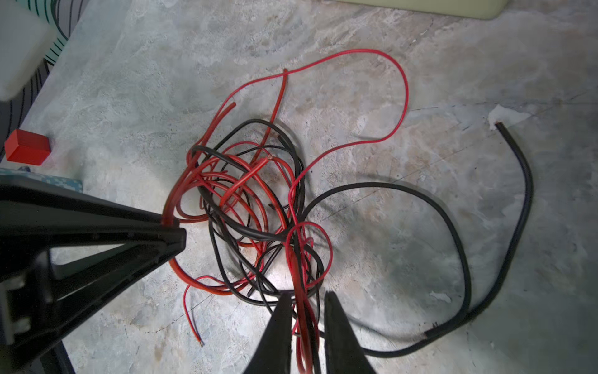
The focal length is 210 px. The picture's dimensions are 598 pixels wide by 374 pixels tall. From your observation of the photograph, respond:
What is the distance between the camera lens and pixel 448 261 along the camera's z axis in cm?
13.1

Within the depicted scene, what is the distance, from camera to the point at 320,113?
0.173 meters

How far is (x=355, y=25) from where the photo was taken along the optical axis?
6.91 inches

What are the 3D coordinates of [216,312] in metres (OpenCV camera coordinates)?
(-0.077, 0.101, 0.177)

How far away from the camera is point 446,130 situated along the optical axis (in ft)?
0.465

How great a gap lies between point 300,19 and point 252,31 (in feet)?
0.170

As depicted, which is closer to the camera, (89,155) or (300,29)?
(300,29)

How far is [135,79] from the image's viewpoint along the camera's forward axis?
0.262m

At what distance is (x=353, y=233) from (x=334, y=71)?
4.88 inches

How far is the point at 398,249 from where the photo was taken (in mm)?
140

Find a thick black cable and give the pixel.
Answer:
(460, 242)

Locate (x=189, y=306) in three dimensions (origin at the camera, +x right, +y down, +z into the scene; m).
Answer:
(-0.105, 0.102, 0.186)

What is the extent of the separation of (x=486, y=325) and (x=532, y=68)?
0.491 feet

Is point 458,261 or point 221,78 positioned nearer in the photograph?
point 458,261

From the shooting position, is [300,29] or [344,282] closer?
[344,282]

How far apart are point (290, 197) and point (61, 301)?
13.2 centimetres

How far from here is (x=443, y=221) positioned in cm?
13.5

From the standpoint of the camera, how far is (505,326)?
117 millimetres
